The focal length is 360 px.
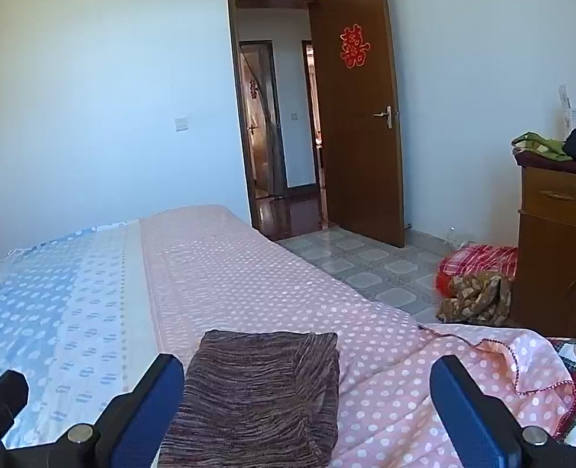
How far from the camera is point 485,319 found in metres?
1.41

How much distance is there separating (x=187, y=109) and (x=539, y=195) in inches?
88.64

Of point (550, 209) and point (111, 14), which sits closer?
point (550, 209)

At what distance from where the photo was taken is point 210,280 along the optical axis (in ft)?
2.78

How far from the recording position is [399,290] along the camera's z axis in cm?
196.5

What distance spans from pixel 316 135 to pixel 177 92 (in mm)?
2540

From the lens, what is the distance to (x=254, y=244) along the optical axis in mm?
1076

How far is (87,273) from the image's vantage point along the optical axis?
1.01m

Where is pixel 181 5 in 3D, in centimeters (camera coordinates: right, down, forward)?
(-79.7, -169.8, 223.0)

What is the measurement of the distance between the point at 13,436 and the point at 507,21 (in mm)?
2332

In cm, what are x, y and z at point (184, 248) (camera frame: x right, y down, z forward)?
(-32.1, 4.3, 110.3)

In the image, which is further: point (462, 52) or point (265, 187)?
point (265, 187)

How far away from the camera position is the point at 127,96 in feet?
7.38

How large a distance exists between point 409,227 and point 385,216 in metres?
0.20

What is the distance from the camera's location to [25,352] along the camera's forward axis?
0.59 metres

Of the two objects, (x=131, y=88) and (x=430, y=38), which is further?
(x=131, y=88)

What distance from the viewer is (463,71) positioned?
177.7cm

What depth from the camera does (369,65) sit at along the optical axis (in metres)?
2.36

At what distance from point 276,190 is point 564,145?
12.206 ft

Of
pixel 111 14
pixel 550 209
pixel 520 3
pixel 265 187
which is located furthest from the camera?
pixel 265 187

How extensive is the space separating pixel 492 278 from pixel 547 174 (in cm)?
54.4

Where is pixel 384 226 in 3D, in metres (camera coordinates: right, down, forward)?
(0.720, -0.058, 2.662)

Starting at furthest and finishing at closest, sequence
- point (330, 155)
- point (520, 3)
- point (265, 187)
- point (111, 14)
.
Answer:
point (265, 187)
point (330, 155)
point (111, 14)
point (520, 3)
